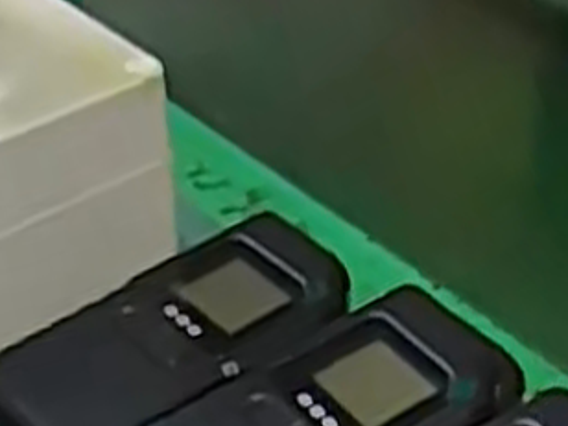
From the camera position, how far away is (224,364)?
0.424 m

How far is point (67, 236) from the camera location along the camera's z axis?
0.435m

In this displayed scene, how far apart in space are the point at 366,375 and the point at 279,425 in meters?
0.031

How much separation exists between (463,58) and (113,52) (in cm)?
97.0

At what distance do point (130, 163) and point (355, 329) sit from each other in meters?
0.085

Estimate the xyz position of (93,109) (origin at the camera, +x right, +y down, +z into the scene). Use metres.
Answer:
(-0.055, -0.030, 0.420)

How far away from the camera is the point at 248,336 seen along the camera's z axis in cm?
43.3

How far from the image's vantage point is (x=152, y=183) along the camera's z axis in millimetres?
456

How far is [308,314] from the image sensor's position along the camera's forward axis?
0.442 m

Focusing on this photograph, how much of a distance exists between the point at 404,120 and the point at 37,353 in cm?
97.3

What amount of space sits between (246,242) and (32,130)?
87 millimetres

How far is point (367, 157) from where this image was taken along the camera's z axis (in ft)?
4.621

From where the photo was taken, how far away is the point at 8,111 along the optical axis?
1.356ft

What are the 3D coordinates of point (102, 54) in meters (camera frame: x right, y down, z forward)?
(-0.053, -0.046, 0.419)

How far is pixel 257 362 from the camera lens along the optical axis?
0.425 m

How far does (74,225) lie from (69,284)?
0.019 m

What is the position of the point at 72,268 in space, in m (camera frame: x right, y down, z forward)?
(-0.065, 0.017, 0.441)

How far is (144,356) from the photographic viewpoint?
42.5 cm
